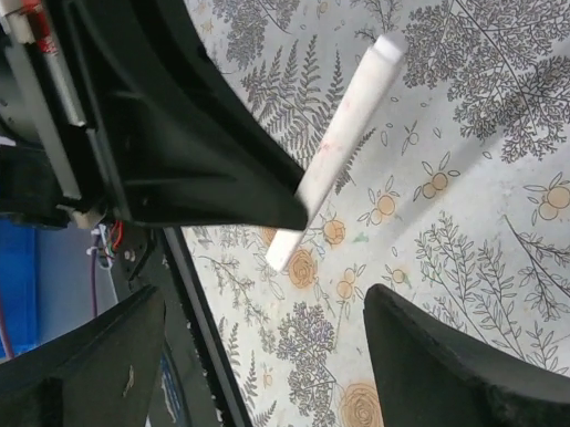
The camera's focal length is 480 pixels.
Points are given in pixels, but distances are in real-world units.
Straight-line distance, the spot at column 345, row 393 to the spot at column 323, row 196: 160 millimetres.
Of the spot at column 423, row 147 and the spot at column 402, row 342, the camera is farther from the spot at column 423, row 147.
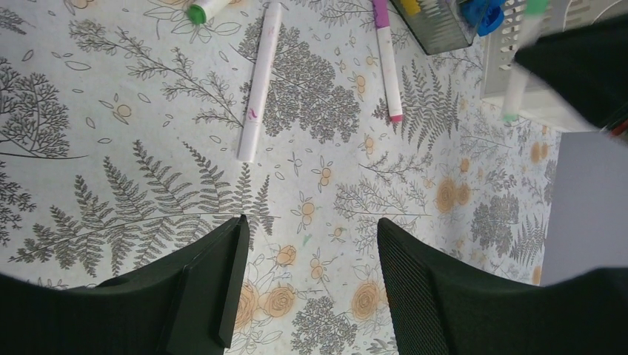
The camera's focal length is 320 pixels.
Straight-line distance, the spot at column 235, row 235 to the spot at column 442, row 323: 81 millimetres.
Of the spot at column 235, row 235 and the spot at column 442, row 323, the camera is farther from the spot at column 235, row 235.
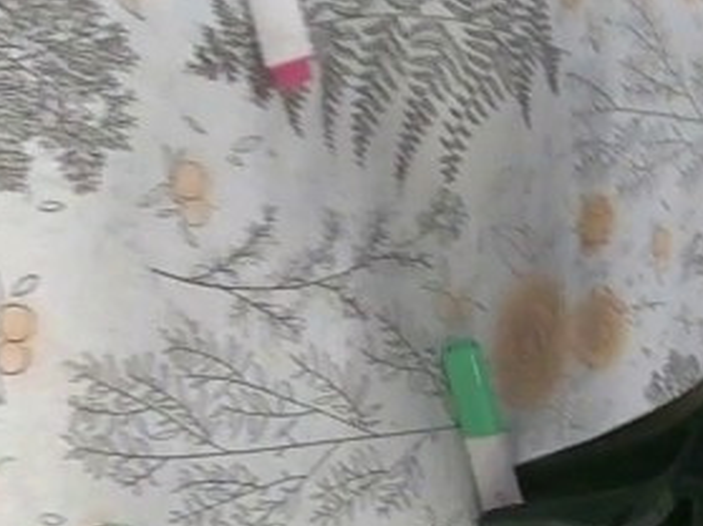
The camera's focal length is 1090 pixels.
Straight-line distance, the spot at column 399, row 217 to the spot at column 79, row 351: 117 millimetres.
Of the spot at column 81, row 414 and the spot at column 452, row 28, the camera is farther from the spot at column 452, row 28.
